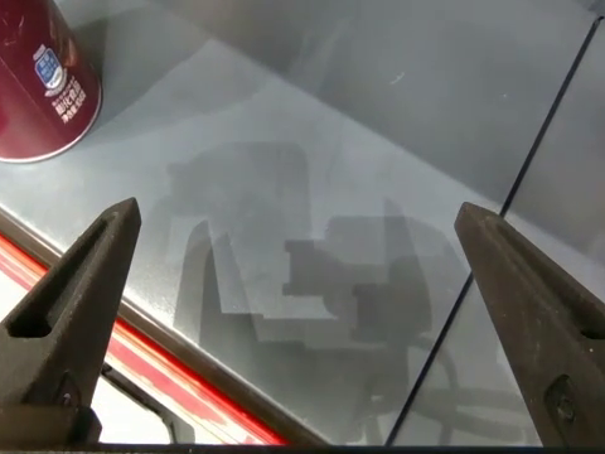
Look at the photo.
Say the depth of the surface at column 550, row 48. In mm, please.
243 millimetres
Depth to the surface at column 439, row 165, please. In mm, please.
211 millimetres
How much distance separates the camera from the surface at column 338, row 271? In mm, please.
189 millimetres
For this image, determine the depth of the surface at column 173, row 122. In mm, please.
201 millimetres
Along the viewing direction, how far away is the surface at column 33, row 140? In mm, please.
170 millimetres
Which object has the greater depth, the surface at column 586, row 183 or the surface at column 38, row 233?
the surface at column 586, row 183
